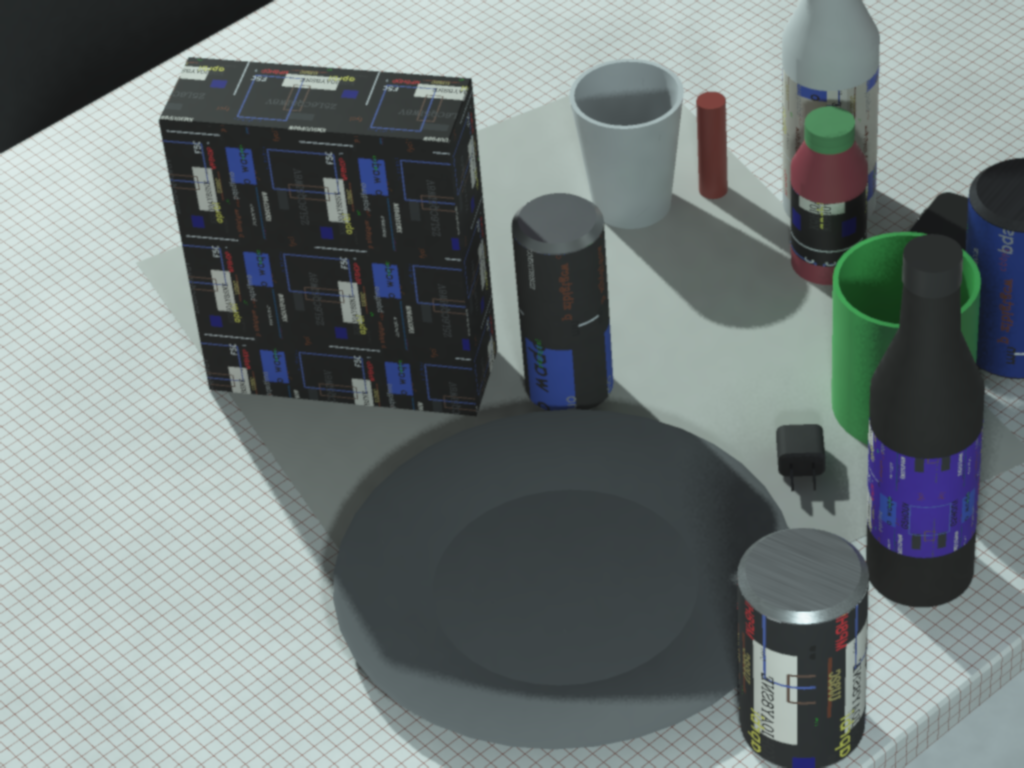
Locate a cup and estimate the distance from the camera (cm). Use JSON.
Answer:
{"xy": [628, 138], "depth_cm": 179.2}

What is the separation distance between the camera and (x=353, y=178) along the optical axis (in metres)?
1.63

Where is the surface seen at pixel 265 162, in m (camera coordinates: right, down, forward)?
(-0.138, -0.124, 1.632)

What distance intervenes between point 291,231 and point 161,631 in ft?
0.79

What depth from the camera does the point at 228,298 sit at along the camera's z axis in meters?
1.71

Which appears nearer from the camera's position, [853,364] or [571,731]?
[571,731]

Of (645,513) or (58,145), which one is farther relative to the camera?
(58,145)

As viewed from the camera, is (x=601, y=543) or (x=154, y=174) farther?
(x=154, y=174)

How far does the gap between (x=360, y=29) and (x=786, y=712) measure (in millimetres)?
726

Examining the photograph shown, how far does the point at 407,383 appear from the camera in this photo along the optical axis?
5.673 ft

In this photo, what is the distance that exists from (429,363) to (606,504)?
0.14 metres

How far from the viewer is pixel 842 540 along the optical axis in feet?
4.84

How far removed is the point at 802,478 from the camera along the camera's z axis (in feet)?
5.51

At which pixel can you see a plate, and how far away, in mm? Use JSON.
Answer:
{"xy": [553, 578], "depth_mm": 1631}

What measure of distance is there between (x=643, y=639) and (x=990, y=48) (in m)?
0.58

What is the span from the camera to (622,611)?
160.9cm

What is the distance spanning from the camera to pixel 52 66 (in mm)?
3263

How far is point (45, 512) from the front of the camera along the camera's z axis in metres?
1.70

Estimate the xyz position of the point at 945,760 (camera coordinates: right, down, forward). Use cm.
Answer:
(38.7, 33.6, 259.5)
